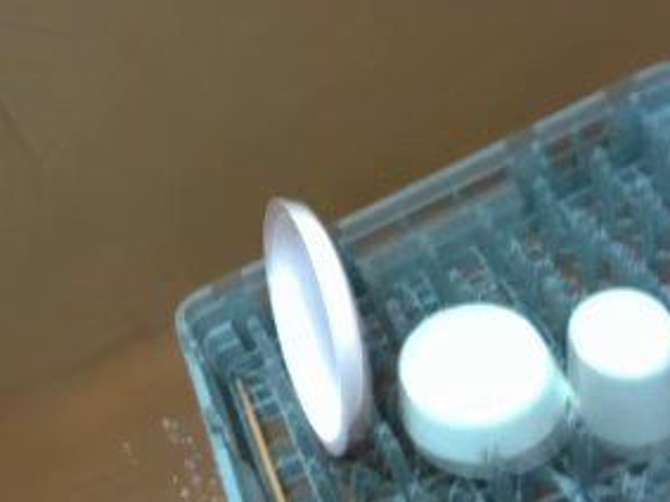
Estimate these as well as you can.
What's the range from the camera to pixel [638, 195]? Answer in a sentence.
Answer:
The depth of pixel [638, 195] is 0.706m.
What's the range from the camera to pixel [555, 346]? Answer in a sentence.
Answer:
The depth of pixel [555, 346] is 0.606m.
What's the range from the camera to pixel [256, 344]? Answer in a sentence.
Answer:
The depth of pixel [256, 344] is 0.718m.
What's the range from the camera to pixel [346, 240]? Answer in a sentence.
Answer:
The depth of pixel [346, 240] is 0.681m.
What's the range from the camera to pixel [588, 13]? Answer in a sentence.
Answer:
The depth of pixel [588, 13] is 0.734m.
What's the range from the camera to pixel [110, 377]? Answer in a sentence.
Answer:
The depth of pixel [110, 377] is 0.782m.
